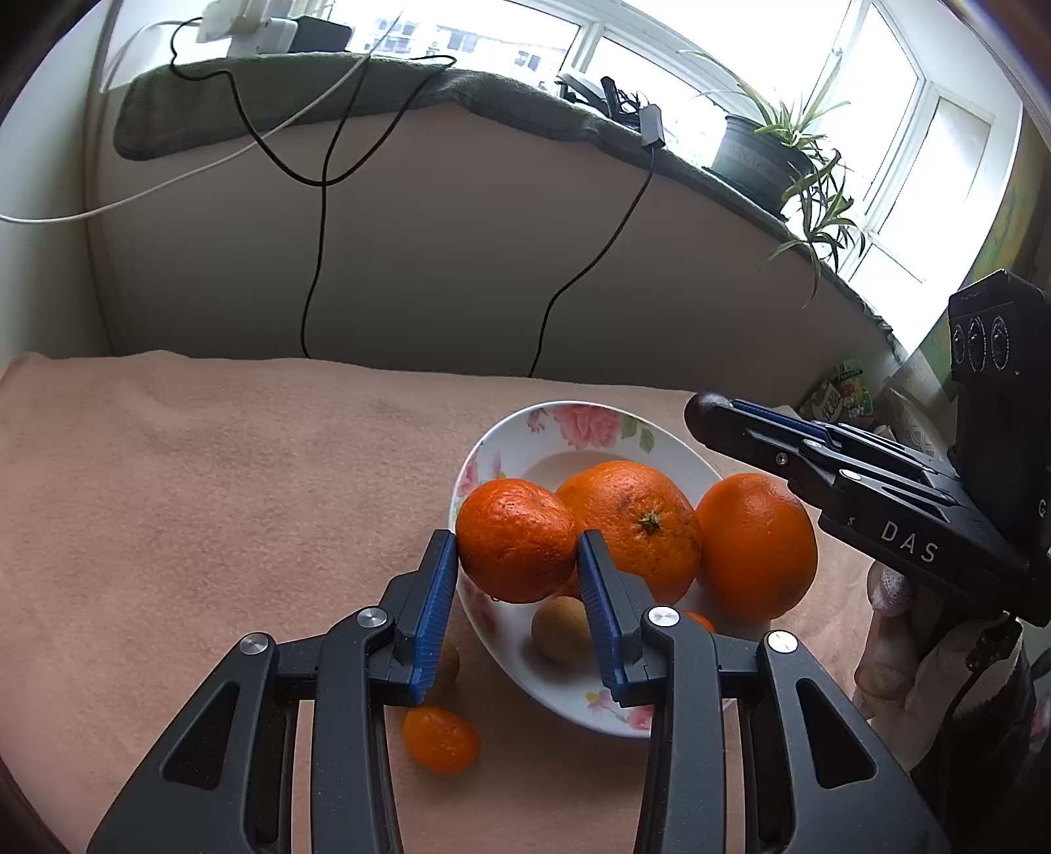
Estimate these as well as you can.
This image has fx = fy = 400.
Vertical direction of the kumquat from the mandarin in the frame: down
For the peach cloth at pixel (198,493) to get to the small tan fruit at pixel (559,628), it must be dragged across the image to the right.
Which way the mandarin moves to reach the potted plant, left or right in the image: right.
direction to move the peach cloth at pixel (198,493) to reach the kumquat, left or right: right
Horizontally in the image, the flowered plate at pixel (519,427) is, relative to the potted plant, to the left.
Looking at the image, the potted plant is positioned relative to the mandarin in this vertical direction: up.
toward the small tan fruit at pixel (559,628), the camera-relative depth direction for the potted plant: closer
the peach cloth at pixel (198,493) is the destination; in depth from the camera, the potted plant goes closer
